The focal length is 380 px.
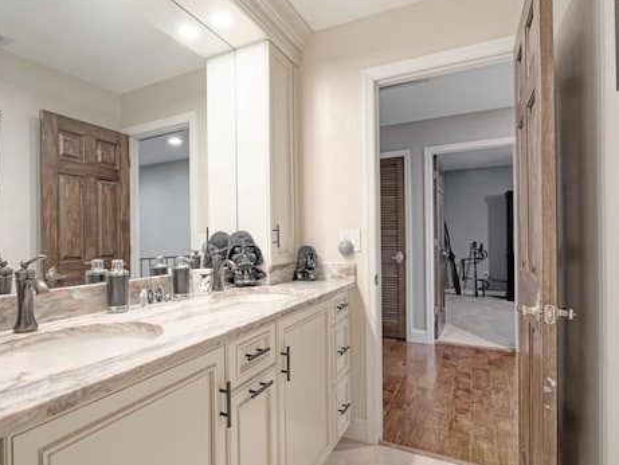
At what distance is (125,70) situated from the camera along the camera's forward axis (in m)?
1.57

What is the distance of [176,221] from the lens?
184 cm

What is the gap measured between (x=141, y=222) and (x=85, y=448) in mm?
1113

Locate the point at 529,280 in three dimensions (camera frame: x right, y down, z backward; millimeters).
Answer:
(834, 184, -1539)

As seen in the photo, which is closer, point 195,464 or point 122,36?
point 195,464

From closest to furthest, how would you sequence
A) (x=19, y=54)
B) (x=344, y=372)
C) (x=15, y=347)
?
(x=15, y=347) → (x=19, y=54) → (x=344, y=372)

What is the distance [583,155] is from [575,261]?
0.39m

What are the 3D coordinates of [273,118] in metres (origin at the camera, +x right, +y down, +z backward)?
(-0.22, -0.67, -2.22)

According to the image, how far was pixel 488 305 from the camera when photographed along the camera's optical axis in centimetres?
656

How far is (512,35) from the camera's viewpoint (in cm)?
205

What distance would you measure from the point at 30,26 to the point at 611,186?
190 cm

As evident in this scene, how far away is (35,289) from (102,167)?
0.62 m

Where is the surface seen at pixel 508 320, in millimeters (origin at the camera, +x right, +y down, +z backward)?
(2682, 1206, -5453)

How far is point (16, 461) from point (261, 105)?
6.51ft

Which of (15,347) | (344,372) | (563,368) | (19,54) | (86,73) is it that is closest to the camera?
(15,347)

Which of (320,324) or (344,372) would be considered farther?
(344,372)

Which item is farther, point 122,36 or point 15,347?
point 122,36

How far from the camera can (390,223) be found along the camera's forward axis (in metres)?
4.32

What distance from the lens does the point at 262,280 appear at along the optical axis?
84.8 inches

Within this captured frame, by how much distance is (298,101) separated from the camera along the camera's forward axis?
2.51 meters

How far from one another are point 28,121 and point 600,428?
2088 millimetres

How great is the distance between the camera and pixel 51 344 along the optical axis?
3.35 feet

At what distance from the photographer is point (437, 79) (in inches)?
129
